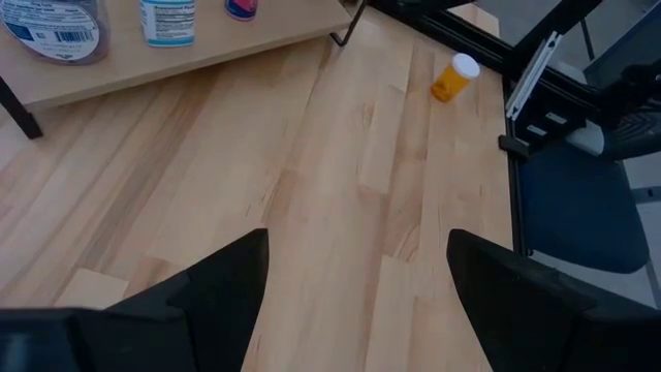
1. Is the white bottle at (170, 21) on the left or right of the gripper as seen in the photo?
1. right 2. left
2. left
